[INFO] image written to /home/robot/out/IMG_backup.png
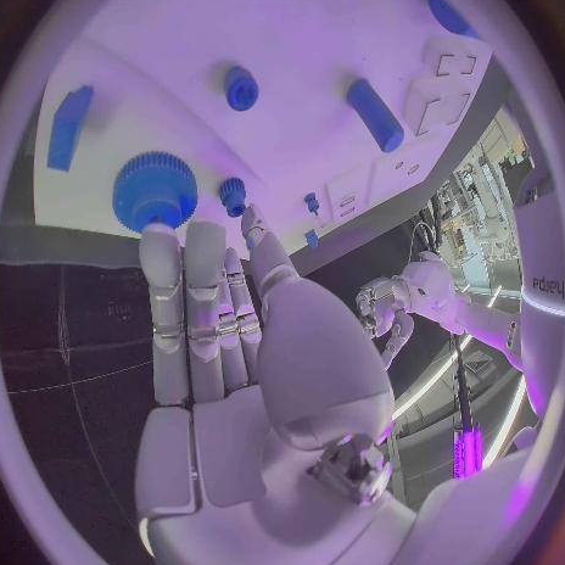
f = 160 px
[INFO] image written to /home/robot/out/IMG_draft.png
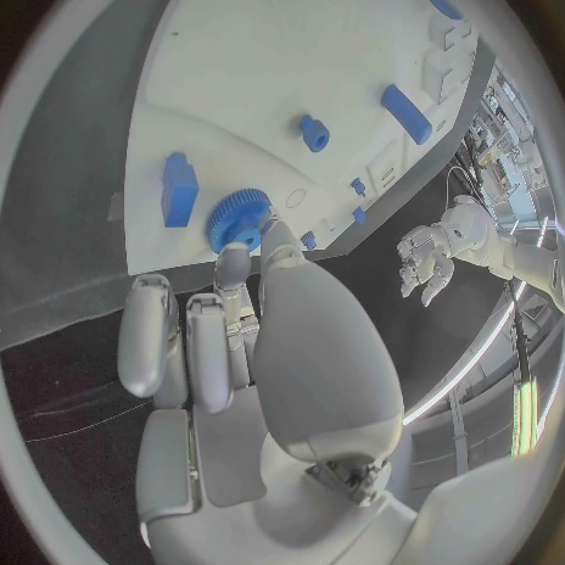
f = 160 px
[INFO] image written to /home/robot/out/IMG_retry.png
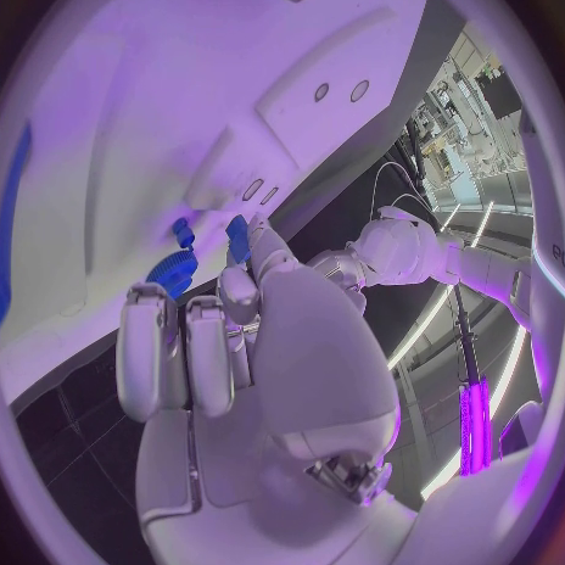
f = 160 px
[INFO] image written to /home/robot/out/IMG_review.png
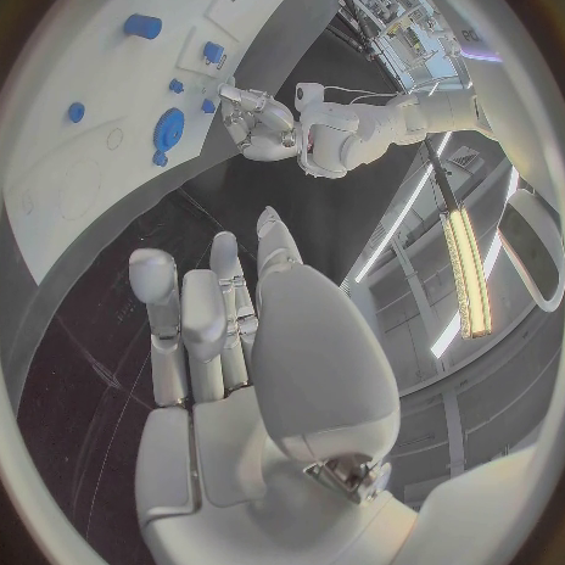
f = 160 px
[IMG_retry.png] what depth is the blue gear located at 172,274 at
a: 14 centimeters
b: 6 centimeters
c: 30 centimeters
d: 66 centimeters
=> a: 14 centimeters
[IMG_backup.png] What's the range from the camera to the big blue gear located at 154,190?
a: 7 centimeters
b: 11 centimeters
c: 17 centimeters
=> a: 7 centimeters
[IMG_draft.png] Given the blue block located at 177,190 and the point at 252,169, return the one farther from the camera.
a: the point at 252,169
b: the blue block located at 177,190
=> a: the point at 252,169
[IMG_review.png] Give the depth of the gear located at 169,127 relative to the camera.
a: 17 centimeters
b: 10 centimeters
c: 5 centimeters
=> a: 17 centimeters
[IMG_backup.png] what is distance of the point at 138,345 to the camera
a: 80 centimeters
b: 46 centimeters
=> b: 46 centimeters
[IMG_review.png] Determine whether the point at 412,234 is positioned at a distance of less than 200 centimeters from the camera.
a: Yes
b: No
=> b: No
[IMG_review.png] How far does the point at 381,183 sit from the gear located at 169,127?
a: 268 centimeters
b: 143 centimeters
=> b: 143 centimeters
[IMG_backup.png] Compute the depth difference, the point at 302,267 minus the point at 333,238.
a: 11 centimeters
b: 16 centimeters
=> b: 16 centimeters
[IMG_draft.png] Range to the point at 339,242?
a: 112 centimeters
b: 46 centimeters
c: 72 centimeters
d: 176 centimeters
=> b: 46 centimeters
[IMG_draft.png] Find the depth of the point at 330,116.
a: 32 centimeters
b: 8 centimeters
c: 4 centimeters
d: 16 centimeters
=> b: 8 centimeters
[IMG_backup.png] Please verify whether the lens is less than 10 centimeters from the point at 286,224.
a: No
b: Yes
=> a: No
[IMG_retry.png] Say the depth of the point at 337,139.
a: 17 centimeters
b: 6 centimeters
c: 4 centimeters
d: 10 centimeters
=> a: 17 centimeters
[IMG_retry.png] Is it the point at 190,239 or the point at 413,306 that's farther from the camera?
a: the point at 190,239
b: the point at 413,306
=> b: the point at 413,306
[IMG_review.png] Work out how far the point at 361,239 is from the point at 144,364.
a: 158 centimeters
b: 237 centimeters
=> a: 158 centimeters
